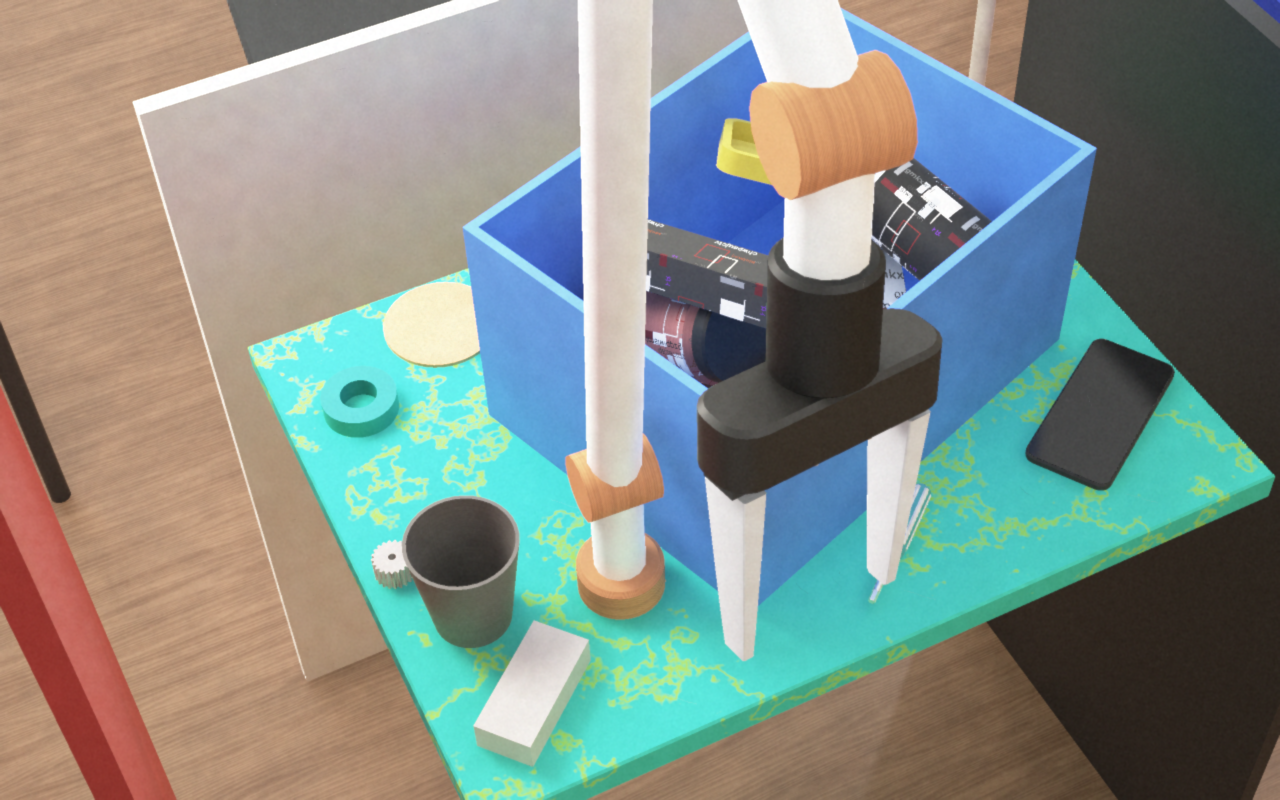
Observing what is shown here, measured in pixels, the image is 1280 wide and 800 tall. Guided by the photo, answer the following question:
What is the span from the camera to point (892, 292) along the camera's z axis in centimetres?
159.0

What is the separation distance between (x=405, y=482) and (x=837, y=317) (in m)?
0.765

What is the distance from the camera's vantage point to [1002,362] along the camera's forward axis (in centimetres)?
159.8

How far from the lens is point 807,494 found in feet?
4.749

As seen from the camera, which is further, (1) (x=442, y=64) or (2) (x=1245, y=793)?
(2) (x=1245, y=793)

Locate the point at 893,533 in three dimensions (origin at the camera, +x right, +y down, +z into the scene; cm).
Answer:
(13.6, 7.2, 102.8)

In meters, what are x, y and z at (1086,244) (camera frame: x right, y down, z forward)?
(0.448, -0.156, 1.922)

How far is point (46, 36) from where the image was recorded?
336.7 cm

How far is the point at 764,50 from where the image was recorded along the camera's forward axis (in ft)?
2.740

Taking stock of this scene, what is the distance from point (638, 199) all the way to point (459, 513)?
1.343ft

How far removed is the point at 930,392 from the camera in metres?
0.960

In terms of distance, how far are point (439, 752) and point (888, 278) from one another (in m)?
0.536

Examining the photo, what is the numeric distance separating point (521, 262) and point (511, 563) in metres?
0.226

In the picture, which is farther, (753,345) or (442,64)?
(442,64)

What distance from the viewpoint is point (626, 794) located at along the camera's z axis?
2.343 meters

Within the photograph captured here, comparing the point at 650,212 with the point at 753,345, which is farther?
the point at 650,212

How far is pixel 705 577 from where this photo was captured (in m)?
1.505
